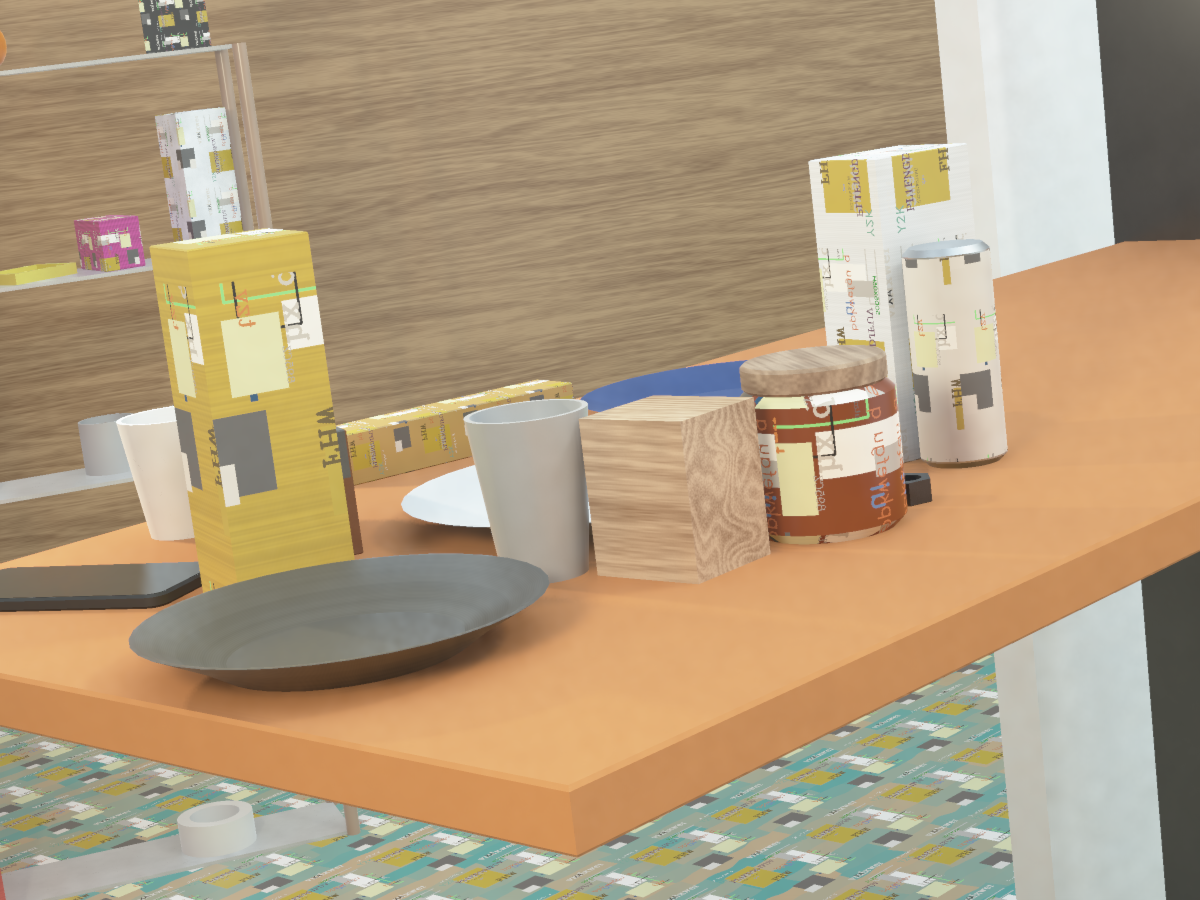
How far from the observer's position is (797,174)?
15.455 feet

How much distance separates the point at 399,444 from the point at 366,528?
0.172 metres

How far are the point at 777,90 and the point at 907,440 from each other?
334.0 cm

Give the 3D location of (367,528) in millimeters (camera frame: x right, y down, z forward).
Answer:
(-145, 49, 1418)

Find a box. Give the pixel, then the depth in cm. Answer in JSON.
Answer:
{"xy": [252, 403], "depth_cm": 120.6}

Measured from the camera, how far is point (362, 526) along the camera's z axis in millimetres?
1426

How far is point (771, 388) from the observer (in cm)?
122.4

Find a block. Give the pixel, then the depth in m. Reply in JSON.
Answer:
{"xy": [675, 488], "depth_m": 1.174}

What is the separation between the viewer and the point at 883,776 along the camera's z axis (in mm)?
3427

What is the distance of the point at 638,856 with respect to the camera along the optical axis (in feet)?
10.566

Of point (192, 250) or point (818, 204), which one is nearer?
point (192, 250)

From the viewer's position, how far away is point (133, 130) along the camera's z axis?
426.6 cm

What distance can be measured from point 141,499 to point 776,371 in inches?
18.14

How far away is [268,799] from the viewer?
12.038 ft

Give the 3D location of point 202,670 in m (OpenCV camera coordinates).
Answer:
(-0.182, 0.101, 1.041)

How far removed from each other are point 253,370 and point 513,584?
185mm

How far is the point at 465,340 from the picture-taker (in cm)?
452.9

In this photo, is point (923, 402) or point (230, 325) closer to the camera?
point (230, 325)

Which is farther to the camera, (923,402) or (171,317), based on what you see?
(923,402)
